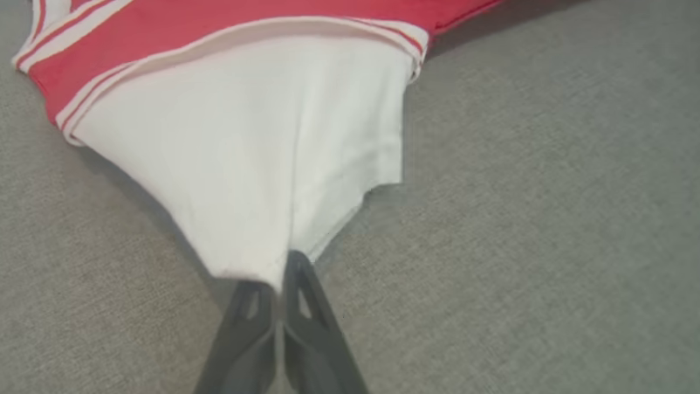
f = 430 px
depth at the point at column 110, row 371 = 12.3 centimeters.
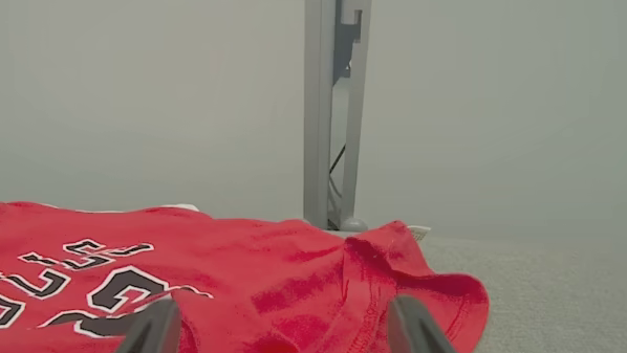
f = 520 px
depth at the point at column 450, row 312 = 29.1 centimeters.
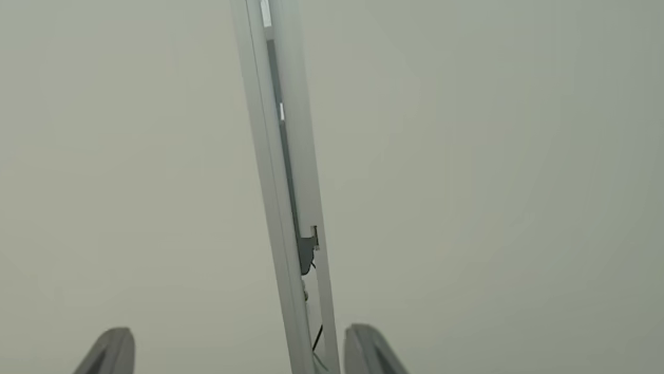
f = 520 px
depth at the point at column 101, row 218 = 67.2 centimeters.
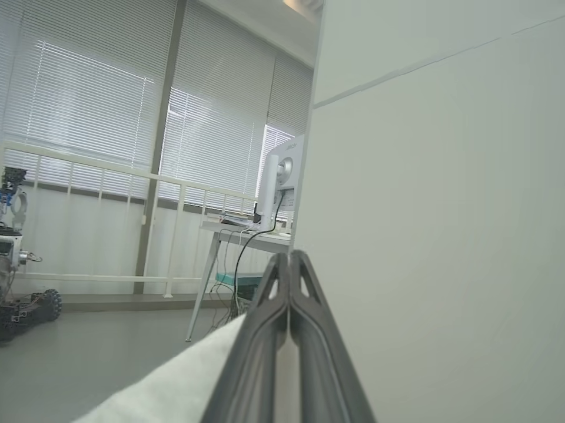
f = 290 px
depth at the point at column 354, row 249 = 77.8 centimeters.
